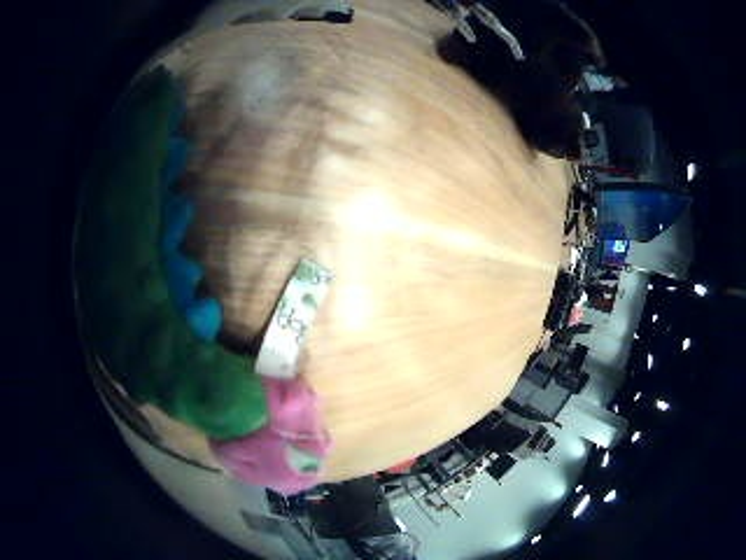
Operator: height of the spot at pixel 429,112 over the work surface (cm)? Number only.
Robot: 0.0
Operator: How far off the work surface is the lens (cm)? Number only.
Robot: 8.0
